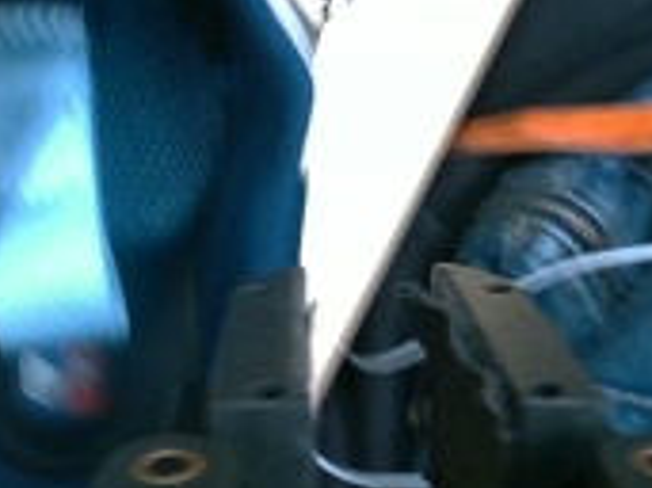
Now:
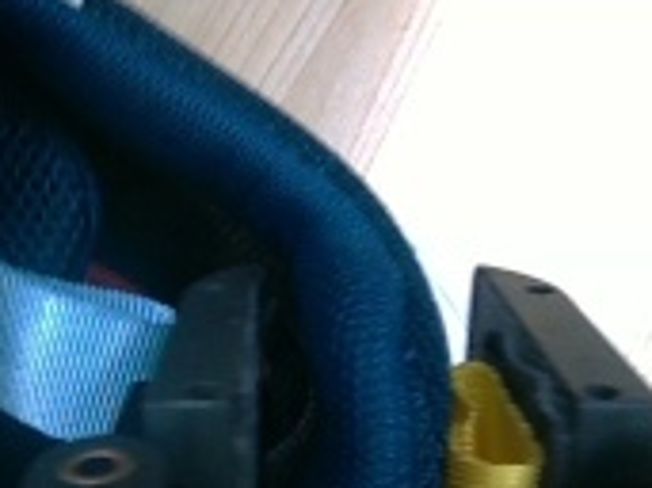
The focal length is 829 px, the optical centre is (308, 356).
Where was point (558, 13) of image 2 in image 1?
out of view
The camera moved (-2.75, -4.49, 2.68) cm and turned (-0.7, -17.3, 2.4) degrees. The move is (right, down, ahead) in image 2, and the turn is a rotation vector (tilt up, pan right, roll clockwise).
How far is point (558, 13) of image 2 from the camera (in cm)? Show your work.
Match in image 1: out of view, so can't triangulate
Depth ≈ 17.5 cm
